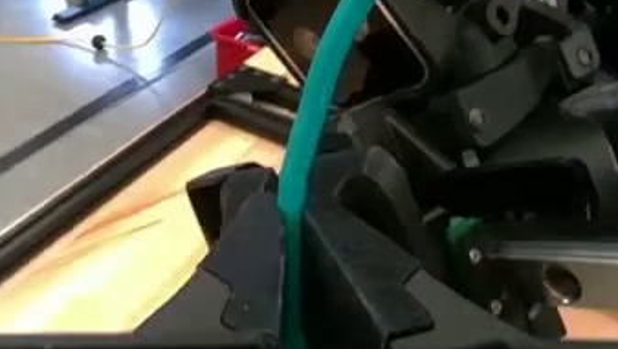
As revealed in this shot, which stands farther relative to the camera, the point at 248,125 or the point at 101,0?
the point at 101,0

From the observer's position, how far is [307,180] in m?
0.10

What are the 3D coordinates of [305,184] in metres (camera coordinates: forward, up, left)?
(0.099, -0.001, 0.001)

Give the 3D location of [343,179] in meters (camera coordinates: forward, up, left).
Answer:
(0.114, -0.001, -0.006)

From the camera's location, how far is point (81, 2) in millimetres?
2788

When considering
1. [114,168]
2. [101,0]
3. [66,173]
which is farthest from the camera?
[101,0]

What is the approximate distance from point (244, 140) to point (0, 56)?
2224 millimetres

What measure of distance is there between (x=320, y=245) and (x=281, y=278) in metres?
0.01

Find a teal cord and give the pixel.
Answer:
[316, 100]

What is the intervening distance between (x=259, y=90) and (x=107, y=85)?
1805 millimetres

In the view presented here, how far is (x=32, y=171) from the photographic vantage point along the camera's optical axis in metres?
1.78

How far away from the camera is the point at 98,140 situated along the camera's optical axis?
1.93 meters

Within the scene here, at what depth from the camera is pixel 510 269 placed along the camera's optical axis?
122mm

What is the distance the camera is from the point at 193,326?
0.06 meters

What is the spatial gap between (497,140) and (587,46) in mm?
36

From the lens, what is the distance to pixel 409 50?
0.14m

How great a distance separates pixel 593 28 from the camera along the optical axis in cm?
17.1

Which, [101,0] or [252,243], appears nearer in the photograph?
[252,243]
